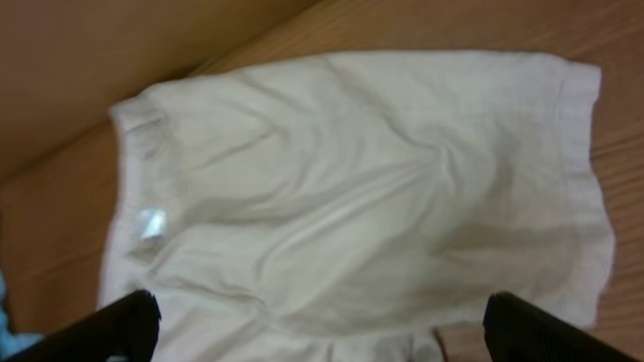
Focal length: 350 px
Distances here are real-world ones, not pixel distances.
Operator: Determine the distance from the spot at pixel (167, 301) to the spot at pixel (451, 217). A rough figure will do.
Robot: 359 millimetres
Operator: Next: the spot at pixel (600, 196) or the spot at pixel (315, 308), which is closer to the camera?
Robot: the spot at pixel (600, 196)
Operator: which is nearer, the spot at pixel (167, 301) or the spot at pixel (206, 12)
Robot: the spot at pixel (206, 12)
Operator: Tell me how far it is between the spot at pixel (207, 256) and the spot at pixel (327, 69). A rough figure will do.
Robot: 266 millimetres
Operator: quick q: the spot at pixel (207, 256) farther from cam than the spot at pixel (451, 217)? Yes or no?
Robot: yes
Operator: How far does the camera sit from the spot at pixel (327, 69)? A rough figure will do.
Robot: 391 millimetres
